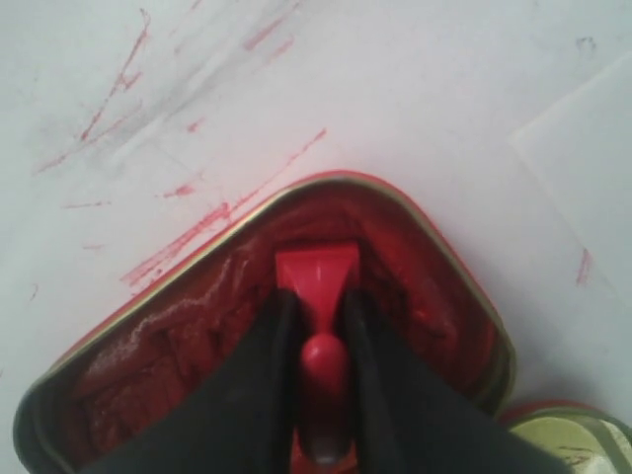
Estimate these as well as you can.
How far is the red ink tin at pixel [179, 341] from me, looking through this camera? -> 14.5 centimeters.
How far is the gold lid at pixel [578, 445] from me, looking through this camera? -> 15.1 centimeters.
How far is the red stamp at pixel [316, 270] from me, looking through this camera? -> 11.2 centimeters.
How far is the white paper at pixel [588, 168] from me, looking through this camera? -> 13.8 centimeters.
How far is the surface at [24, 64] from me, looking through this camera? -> 14.1 centimeters.
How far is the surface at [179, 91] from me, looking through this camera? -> 13.9 centimeters.
